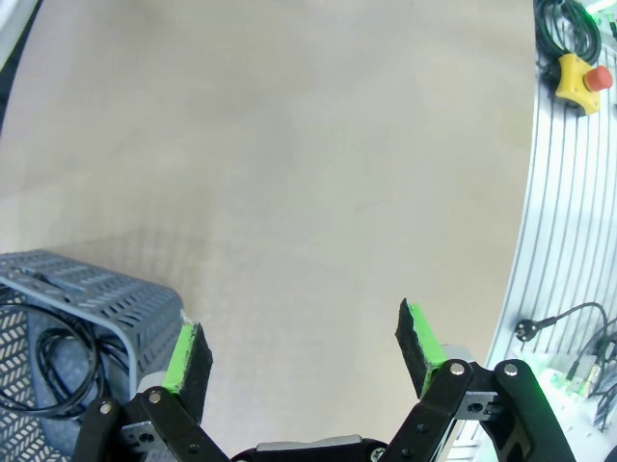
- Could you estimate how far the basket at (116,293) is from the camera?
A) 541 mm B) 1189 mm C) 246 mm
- C
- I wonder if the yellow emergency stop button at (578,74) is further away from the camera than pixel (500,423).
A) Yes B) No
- A
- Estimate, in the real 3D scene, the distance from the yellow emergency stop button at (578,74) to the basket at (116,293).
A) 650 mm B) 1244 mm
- A
